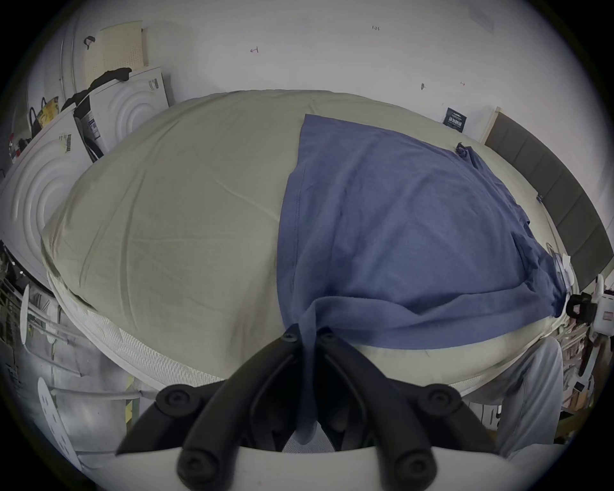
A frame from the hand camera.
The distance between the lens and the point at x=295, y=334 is 9 cm.
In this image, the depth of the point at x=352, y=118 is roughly 41 cm.
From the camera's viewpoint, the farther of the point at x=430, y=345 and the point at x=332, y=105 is the point at x=332, y=105.
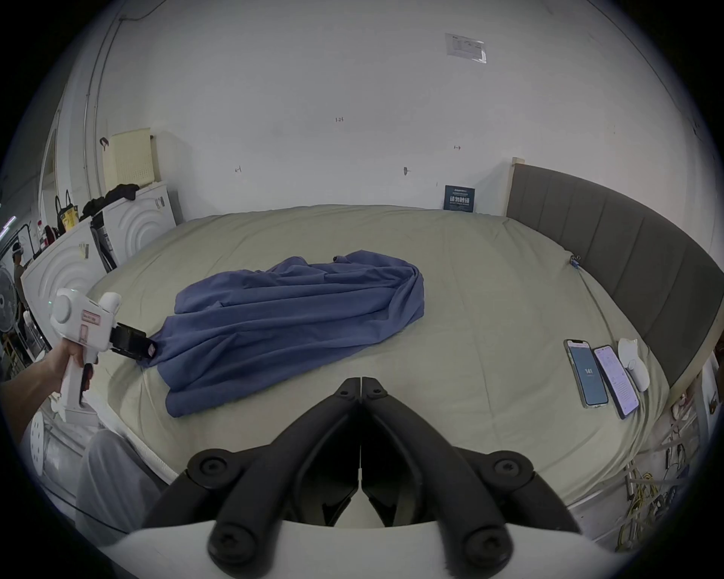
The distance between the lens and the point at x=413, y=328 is 34 cm.
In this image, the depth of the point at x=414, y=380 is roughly 27 cm.
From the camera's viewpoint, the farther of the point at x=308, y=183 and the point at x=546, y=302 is the point at x=308, y=183.
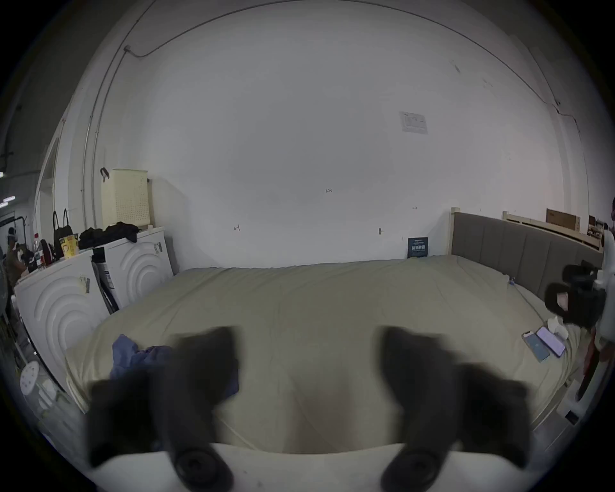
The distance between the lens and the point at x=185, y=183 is 116 cm.
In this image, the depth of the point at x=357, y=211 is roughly 117 cm.
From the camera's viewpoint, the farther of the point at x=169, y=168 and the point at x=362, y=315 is the point at x=169, y=168.
